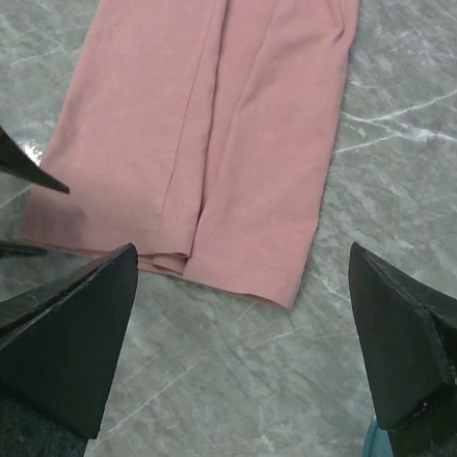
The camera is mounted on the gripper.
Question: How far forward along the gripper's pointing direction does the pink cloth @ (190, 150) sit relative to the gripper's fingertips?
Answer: approx. 18.8cm

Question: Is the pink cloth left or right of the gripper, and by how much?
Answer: left: 5.4cm

